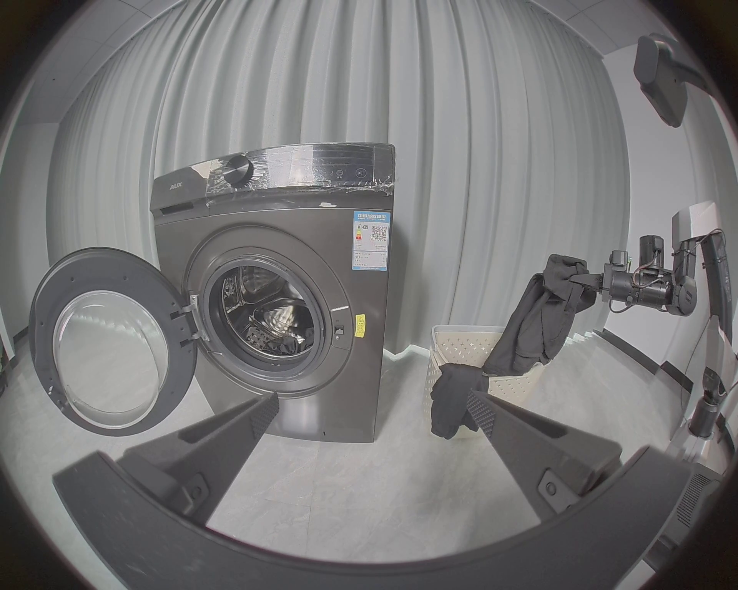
1. In three-dimensional space, how far apart are the spot at pixel 492,230 and the spot at pixel 418,275? Tell me briefly.
Around 440 mm, point to point.
2. Which one is more in the foreground, the spot at pixel 520,359 or the spot at pixel 225,398? Answer in a sentence.
The spot at pixel 520,359 is closer.
3. I want to know how far the spot at pixel 284,435 is from the spot at pixel 363,246. Tell me briefly.
About 683 mm apart.
4. camera to the spot at pixel 503,251 longer than camera to the spot at pixel 284,435?
Yes.
